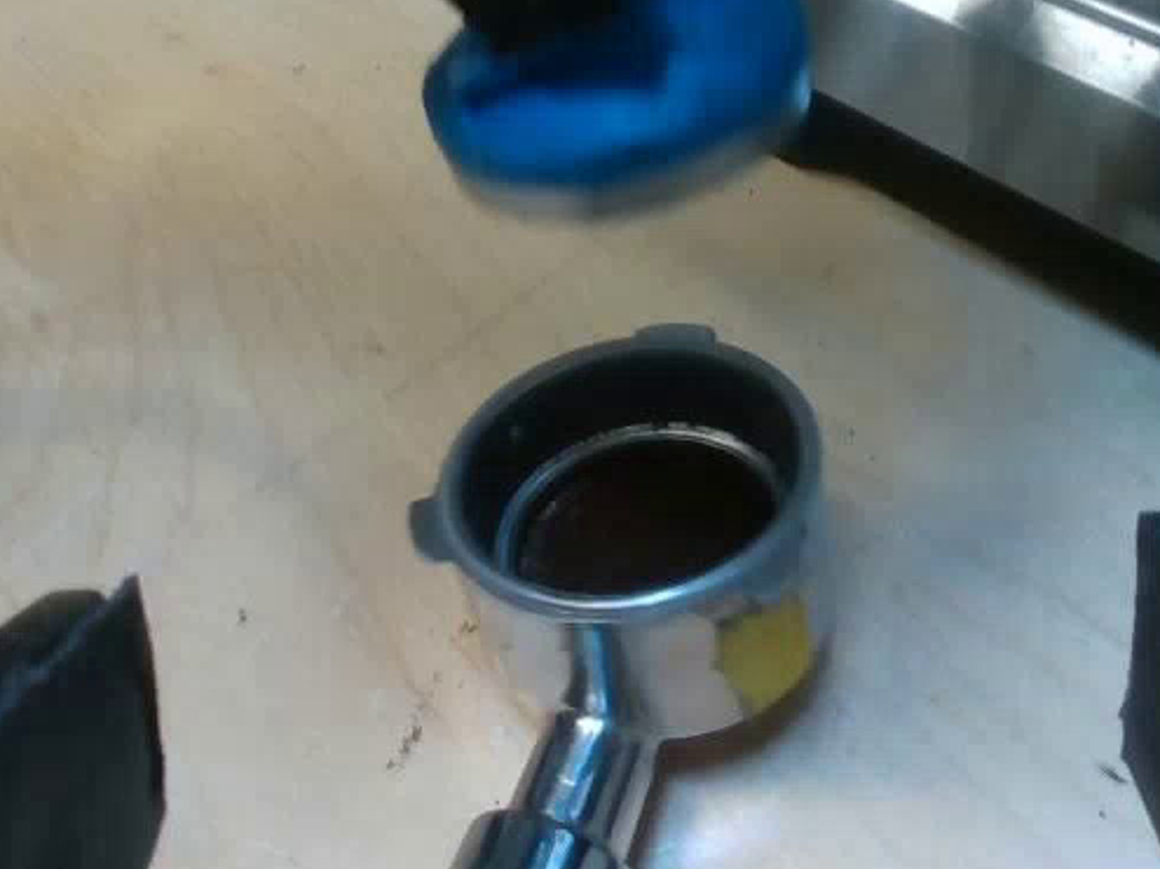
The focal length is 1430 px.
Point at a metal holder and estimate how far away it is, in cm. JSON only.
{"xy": [652, 635], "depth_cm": 20.1}
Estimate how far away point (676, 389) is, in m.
0.238
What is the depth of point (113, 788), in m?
0.096
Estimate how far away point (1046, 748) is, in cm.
22.2
